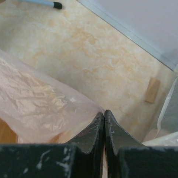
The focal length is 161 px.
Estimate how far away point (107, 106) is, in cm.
48.1
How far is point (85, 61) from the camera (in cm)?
49.6
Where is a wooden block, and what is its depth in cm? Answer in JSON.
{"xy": [152, 90], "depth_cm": 50.4}
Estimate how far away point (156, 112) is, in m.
0.50
